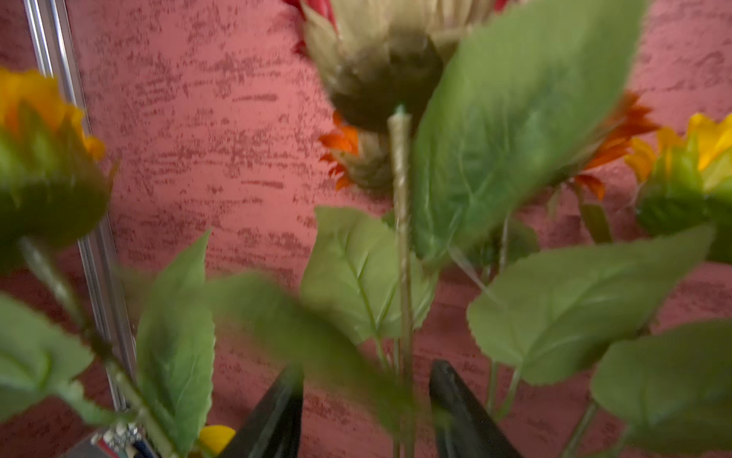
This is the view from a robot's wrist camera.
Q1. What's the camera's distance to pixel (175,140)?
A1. In this image, the depth of pixel (175,140) is roughly 35.4 cm.

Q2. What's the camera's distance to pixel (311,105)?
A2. In this image, the depth of pixel (311,105) is roughly 27.0 cm.

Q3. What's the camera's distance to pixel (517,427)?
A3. In this image, the depth of pixel (517,427) is roughly 26.8 cm.

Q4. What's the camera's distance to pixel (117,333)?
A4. In this image, the depth of pixel (117,333) is roughly 48.8 cm.

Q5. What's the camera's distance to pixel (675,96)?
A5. In this image, the depth of pixel (675,96) is roughly 17.7 cm.

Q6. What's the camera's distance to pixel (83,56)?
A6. In this image, the depth of pixel (83,56) is roughly 39.4 cm.

